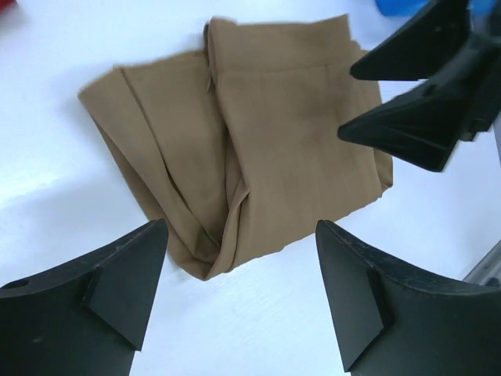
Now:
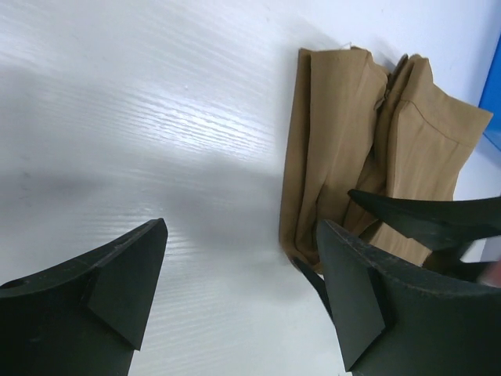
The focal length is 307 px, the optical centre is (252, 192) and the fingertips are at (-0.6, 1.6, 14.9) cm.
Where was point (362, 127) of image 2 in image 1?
[189, 123]
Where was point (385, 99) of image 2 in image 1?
[211, 77]
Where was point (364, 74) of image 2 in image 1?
[136, 84]
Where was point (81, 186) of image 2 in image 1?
out of view
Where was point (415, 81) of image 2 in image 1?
[218, 46]
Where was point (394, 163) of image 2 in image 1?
[235, 135]
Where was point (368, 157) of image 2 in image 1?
[224, 138]
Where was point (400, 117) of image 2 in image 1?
[220, 91]
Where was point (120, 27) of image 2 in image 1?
out of view
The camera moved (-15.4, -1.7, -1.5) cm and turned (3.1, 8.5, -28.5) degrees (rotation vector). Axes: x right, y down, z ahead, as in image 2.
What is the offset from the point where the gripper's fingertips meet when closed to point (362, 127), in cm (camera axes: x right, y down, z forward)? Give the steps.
Same point in image 1: (189, 123)
Lens distortion: small
Without the rotation = (189, 123) rotated by (-3.1, -8.5, 28.5) degrees = (181, 104)
Disparity in x = 181 − 362 = -181 px
Pixels from centre = 181 − 252 = -71 px
Depth = (focal length × move right − pixels from centre × move ahead) / disparity = (307 × (-15.4) − (-71) × (-1.5)) / (-181) = (-4727.8 − 106.5) / (-181) = -4834.3 / (-181) = 26.7 cm
Right of the camera = (x − centre x) × depth / focal length = (362 − 252) × 26.7 / 307 = 9.6 cm
Down from the camera = (y − centre y) × depth / focal length = (127 − 192) × 26.7 / 307 = -5.7 cm
Offset = (right, down, depth) − fingertips = (9.6, -5.7, 26.7) − (-0.6, 1.6, 14.9) = (10.2, -7.3, 11.8) cm
Would the fingertips close on that exact spot? no
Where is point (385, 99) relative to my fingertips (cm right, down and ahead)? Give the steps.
Same point in image 1: (211, 77)
Lens distortion: small
Without the rotation = (211, 77) rotated by (-3.1, -8.5, 28.5) degrees = (223, 77)
Disparity in x = 223 − 385 = -162 px
Pixels from centre = 223 − 252 = -29 px
Depth = (focal length × move right − pixels from centre × move ahead) / disparity = (307 × (-15.4) − (-29) × (-1.5)) / (-162) = (-4727.8 − 43.5) / (-162) = -4771.3 / (-162) = 29.5 cm
Right of the camera = (x − centre x) × depth / focal length = (385 − 252) × 29.5 / 307 = 12.8 cm
Down from the camera = (y − centre y) × depth / focal length = (99 − 192) × 29.5 / 307 = -8.9 cm
Offset = (right, down, depth) − fingertips = (12.8, -8.9, 29.5) − (-0.6, 1.6, 14.9) = (13.4, -10.5, 14.6) cm
Would the fingertips close on that exact spot? no
